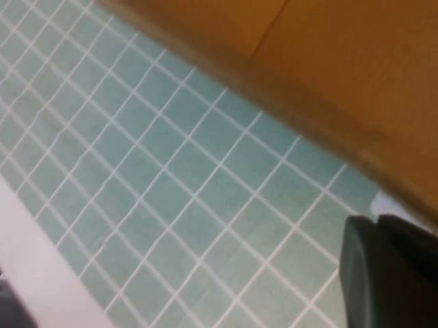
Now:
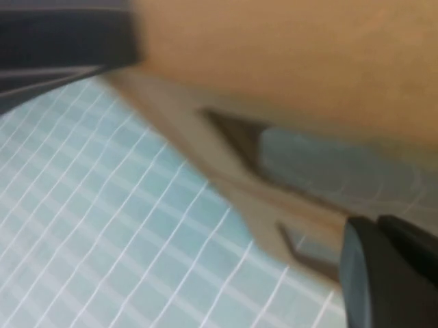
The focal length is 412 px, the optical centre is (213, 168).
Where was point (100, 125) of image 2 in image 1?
out of view
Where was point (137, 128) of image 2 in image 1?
out of view
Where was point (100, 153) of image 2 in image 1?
out of view
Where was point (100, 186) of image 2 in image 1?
out of view
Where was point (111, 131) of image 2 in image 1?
out of view
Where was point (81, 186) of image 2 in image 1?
out of view
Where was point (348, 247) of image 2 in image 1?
on the gripper
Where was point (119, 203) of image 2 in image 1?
out of view
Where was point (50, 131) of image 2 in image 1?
out of view
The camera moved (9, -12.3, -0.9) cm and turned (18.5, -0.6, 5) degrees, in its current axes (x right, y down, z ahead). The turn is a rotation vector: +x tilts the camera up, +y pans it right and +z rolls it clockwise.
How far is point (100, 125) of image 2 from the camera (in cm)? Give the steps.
Same point in image 1: out of view, so can't triangulate
Depth ≈ 65.6 cm
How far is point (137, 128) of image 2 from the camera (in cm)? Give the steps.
Same point in image 1: out of view, so can't triangulate
Depth ≈ 61.7 cm
